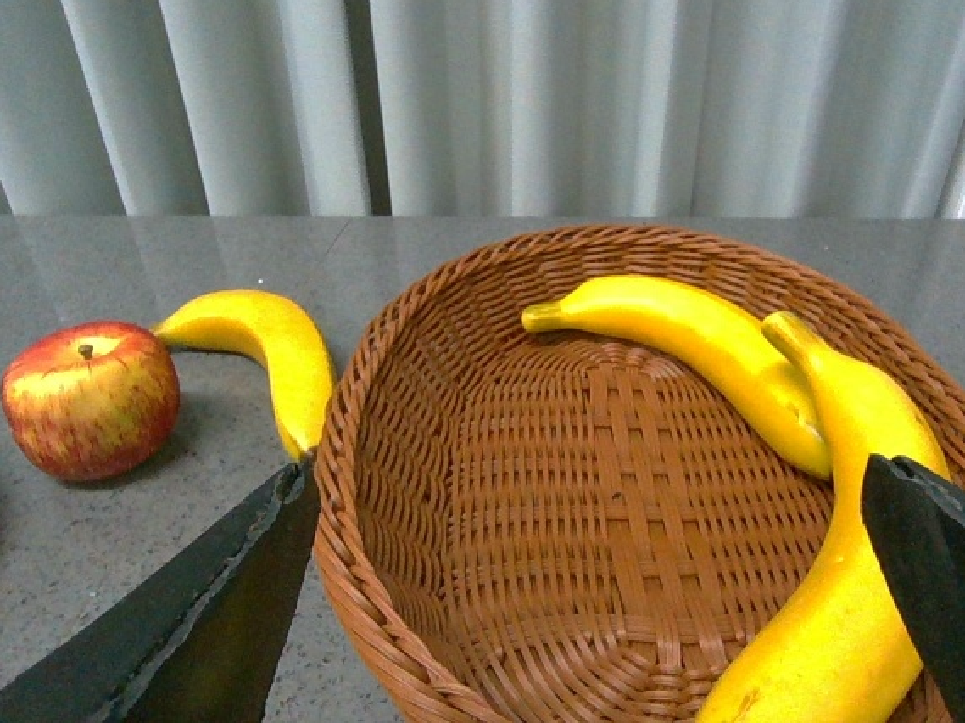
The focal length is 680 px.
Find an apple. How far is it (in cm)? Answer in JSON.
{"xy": [90, 396], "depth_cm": 30.3}
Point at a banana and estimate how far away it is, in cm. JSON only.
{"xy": [260, 325], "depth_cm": 39.1}
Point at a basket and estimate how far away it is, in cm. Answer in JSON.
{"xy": [560, 532], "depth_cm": 28.2}
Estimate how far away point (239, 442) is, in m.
0.351
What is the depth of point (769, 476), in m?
0.308
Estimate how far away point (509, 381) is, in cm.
37.2
